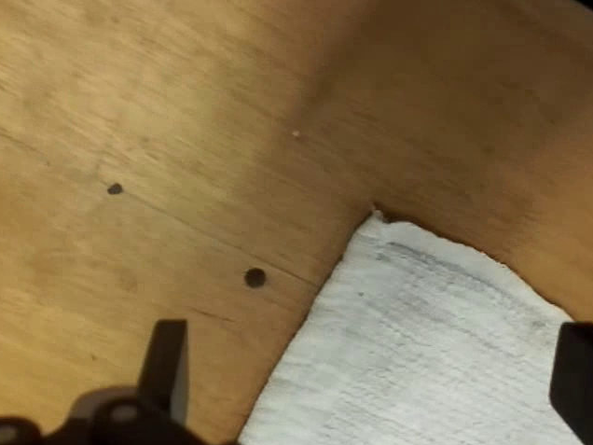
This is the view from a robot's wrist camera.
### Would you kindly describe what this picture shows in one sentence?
A white cloth lies on a brown wooden surface marked with a couple of dark spots, with dark gripper fingers visible at the lower edges of the view.

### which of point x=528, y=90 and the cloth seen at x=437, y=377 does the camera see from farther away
The cloth seen at x=437, y=377.

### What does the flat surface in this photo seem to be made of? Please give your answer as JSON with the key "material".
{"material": "wood"}

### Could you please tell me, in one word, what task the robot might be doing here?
Folding

